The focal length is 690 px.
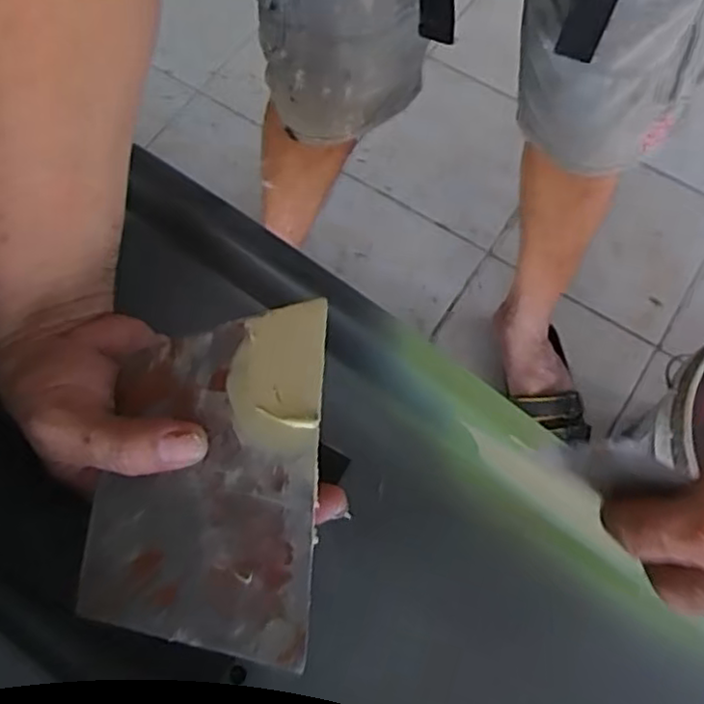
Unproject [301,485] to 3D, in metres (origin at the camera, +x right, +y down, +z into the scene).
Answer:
(-0.020, 0.052, 0.268)

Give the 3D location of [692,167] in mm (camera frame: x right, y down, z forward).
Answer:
(581, -315, 1171)

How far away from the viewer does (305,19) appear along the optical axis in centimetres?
59.7

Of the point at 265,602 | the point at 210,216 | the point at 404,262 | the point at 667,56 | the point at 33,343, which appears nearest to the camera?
the point at 265,602

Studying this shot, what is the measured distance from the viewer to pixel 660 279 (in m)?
1.09

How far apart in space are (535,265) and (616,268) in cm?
31.7

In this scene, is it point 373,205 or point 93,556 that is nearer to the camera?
point 93,556

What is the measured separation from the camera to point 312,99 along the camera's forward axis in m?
0.67

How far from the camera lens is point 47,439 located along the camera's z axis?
28.3 cm

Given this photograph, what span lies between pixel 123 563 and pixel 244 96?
1074 mm

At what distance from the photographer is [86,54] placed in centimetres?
29.0

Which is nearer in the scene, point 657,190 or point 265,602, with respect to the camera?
point 265,602

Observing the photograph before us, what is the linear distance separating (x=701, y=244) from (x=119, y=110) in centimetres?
106.0

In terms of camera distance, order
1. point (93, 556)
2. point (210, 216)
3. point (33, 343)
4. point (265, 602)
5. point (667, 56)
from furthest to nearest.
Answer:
point (667, 56)
point (210, 216)
point (33, 343)
point (93, 556)
point (265, 602)

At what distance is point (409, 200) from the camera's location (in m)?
1.14

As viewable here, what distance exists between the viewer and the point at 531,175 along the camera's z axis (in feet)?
2.49

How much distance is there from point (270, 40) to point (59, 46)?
39.6 centimetres

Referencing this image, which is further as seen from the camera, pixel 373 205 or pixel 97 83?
pixel 373 205

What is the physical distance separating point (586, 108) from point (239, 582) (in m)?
0.53

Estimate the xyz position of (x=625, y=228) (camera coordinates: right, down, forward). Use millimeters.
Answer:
(453, -205, 1137)

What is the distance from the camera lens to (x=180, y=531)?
27.4 cm

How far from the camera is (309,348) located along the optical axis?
291 mm

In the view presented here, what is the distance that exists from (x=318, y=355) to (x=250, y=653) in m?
0.12
